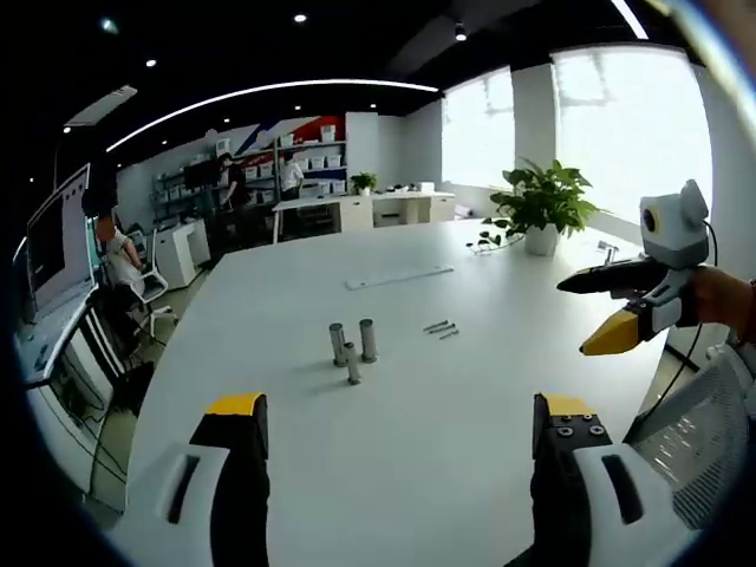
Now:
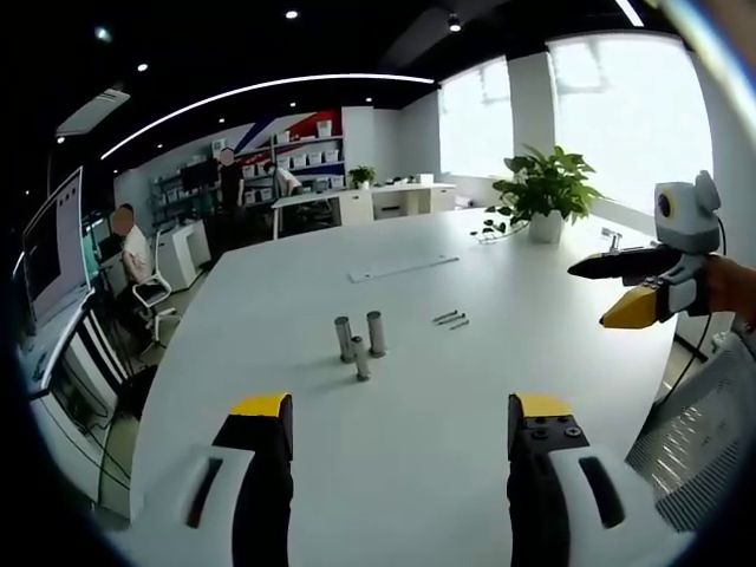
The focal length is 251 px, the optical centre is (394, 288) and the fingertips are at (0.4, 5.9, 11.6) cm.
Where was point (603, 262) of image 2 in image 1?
[590, 277]
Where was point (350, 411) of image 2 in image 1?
[341, 413]
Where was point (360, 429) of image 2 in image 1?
[350, 429]
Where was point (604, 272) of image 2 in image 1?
[592, 286]
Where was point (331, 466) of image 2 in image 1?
[321, 463]
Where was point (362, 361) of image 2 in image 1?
[353, 366]
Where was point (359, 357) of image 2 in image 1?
[351, 362]
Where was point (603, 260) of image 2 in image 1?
[590, 275]
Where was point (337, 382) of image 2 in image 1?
[329, 385]
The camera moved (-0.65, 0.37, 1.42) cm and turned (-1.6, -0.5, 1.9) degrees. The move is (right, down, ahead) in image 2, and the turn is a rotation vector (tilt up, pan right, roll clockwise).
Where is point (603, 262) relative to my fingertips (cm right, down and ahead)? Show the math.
In image 1: (590, 277)
Lens distortion: too large to triangulate
Estimated depth ≈ 20.4 cm
Right of the camera ≈ 22.8 cm
Down from the camera ≈ -2.8 cm
Offset = (right, down, depth) - fingertips = (22.8, -2.8, 20.4) - (0.4, 5.9, 11.6) = (22.4, -8.7, 8.8) cm
Between the fingers? no
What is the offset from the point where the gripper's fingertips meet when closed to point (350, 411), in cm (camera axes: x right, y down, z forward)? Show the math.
In image 1: (341, 413)
Lens distortion: small
With the camera's turn undone = (341, 413) rotated by (1.6, 0.5, -1.9) degrees = (348, 406)
Disparity in y = 406 - 411 = -5 px, too small to triangulate
Estimated depth ≈ 25.8 cm
Right of the camera ≈ -5.1 cm
Down from the camera ≈ 14.1 cm
Offset = (right, down, depth) - fingertips = (-5.1, 14.1, 25.8) - (0.4, 5.9, 11.6) = (-5.5, 8.2, 14.2) cm
Between the fingers? no
